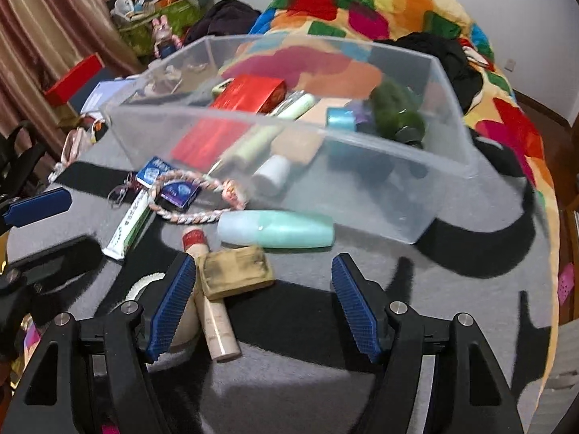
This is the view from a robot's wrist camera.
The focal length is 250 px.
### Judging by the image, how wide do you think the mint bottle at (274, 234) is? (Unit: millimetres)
24 millimetres

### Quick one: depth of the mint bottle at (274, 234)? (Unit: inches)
5.7 inches

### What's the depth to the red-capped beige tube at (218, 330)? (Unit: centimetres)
10.9 centimetres

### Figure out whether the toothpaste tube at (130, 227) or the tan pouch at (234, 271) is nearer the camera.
The tan pouch

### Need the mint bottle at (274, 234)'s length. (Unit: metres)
0.071 metres

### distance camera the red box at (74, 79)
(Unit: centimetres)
74.8 centimetres

